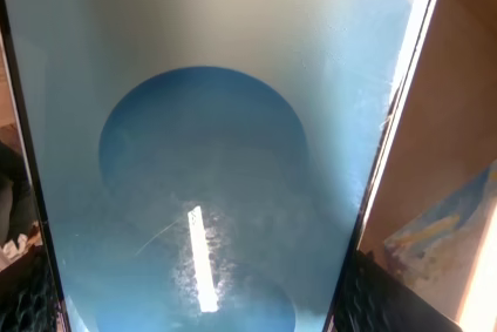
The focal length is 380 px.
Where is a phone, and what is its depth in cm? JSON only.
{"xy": [213, 38], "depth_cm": 6.5}
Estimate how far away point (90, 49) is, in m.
0.066
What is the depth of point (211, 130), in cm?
7.3
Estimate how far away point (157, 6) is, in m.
0.063
